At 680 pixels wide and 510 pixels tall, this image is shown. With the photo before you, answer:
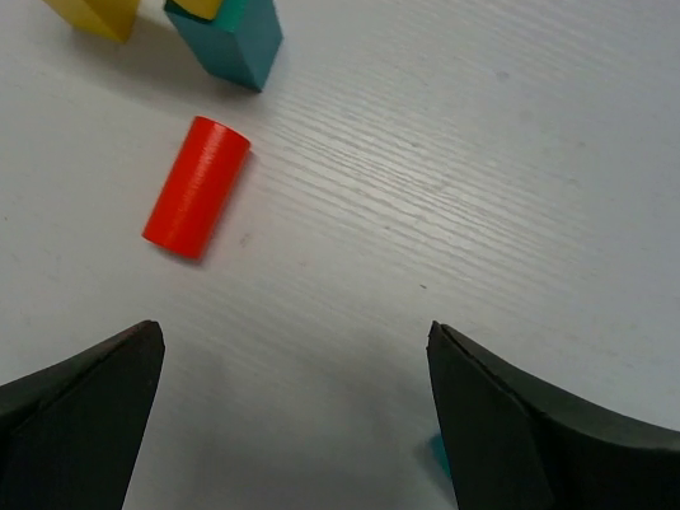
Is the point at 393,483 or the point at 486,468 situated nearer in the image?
the point at 486,468

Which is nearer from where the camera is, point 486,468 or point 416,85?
point 486,468

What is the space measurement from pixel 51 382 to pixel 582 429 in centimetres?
9.4

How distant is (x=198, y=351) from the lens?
7.88 inches

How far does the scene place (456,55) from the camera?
204 mm

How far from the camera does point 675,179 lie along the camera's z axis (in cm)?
20.1

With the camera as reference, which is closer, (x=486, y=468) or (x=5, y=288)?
(x=486, y=468)

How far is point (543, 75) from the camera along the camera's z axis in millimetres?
204

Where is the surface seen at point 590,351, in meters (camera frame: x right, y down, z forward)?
(0.099, 0.038, 0.199)

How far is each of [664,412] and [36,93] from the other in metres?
0.29

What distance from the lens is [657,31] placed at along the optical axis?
0.669ft

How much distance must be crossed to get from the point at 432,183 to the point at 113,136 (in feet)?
0.43

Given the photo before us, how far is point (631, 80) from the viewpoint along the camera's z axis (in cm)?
20.3

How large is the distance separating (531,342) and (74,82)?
0.22 metres

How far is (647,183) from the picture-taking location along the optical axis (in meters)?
0.20

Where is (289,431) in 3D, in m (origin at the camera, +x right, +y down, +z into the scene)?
(-0.021, 0.072, 0.198)

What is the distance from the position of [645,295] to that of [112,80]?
0.762 feet

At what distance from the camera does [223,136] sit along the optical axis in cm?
18.3

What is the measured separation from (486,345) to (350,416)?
61mm

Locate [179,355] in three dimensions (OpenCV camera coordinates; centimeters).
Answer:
(-6.6, 4.1, 20.0)

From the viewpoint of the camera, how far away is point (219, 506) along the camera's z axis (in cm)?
19.7
